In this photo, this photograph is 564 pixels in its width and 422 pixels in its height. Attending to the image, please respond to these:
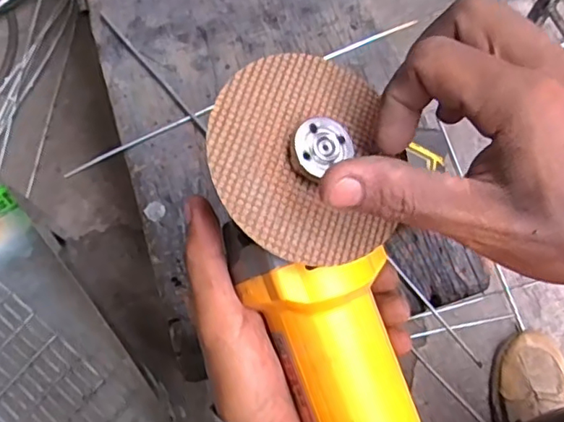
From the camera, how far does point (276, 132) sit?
254mm

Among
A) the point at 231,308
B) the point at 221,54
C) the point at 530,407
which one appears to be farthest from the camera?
the point at 530,407

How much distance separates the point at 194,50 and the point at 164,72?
34 millimetres

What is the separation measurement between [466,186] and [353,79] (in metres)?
0.090

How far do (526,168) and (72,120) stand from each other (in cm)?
83.3

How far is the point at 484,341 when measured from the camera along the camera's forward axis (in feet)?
2.648

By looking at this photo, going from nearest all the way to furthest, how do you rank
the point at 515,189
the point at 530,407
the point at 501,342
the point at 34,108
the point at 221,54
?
the point at 515,189 < the point at 221,54 < the point at 530,407 < the point at 501,342 < the point at 34,108

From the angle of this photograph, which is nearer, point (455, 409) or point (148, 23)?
point (148, 23)

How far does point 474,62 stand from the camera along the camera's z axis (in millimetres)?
212

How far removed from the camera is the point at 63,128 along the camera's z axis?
2.970 ft

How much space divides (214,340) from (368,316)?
7.8cm

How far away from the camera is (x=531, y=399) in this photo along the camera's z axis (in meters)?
0.731

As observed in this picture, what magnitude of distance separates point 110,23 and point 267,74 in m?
0.294

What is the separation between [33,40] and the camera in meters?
0.938

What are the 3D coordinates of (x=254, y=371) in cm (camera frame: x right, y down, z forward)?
(-1.3, 7.6, 26.9)

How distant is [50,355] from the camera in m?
0.629

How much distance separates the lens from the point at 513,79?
204 millimetres

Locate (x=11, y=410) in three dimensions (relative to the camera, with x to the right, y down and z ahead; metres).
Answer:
(-0.292, 0.216, 0.614)

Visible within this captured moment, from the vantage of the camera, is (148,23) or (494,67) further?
(148,23)

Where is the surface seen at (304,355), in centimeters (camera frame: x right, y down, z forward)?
(1.1, 6.9, 27.2)

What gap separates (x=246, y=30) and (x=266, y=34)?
0.018m

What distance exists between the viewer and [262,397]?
0.268 meters

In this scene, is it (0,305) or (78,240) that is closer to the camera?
(0,305)
